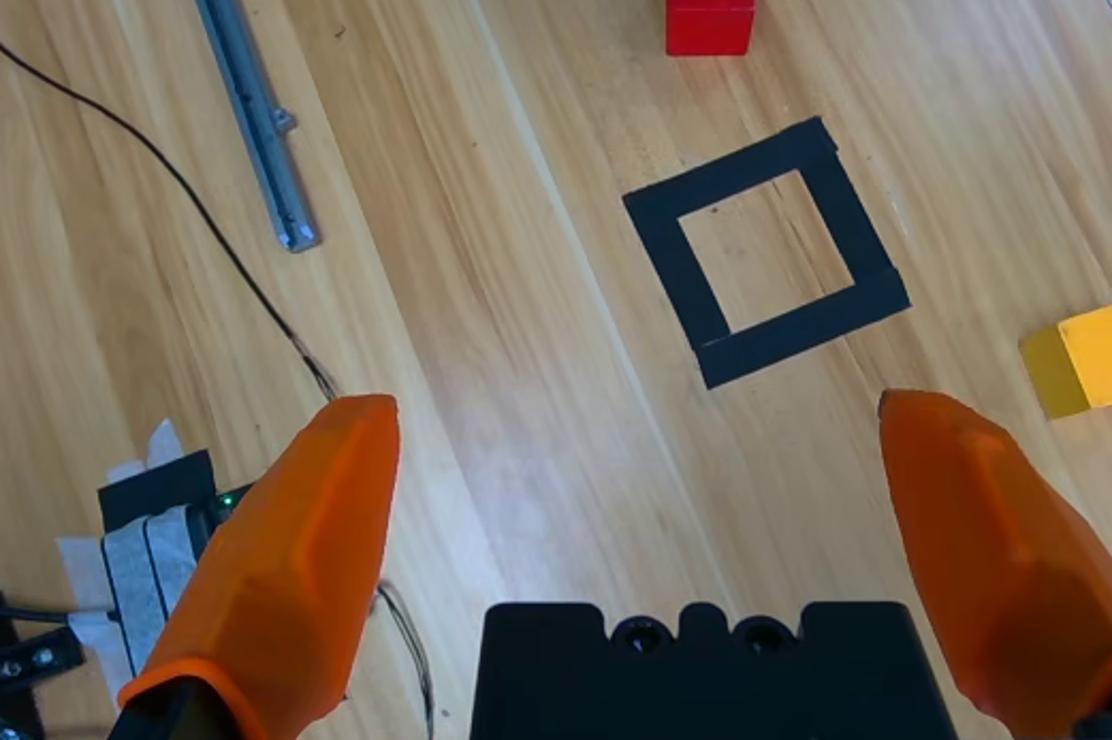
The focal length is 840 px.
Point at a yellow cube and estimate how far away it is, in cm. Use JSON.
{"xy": [1100, 357], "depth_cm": 34.5}
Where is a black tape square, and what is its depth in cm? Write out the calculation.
Location: (728, 355)
Opposite edges: (668, 294), (862, 210)
Apparent size = √((862 − 668)² + (294 − 210)²) = 211 px
True size ≈ 10.0 cm
Depth = focal length × true size ÷ apparent size = 840 × 10.0 ÷ 211 = 39.8 cm
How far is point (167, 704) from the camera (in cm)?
8.1
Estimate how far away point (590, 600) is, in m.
0.374
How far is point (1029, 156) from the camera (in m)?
0.394
